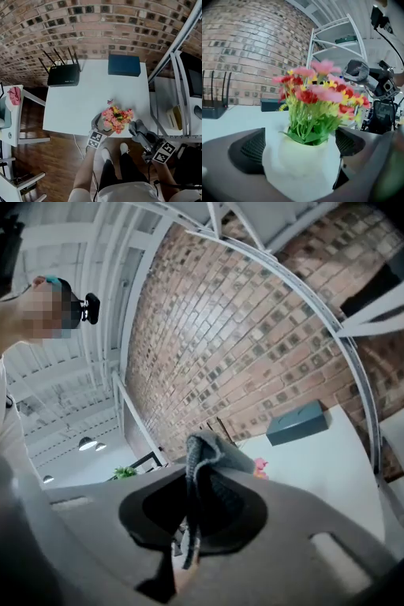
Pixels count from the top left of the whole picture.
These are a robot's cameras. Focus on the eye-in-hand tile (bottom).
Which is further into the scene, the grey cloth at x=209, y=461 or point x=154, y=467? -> point x=154, y=467
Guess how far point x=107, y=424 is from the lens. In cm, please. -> 368.3 cm
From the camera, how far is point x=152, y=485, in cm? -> 6.3 cm
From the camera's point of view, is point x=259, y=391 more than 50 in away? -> no
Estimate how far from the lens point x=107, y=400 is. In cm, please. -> 298.6 cm
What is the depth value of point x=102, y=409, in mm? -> 2824 mm
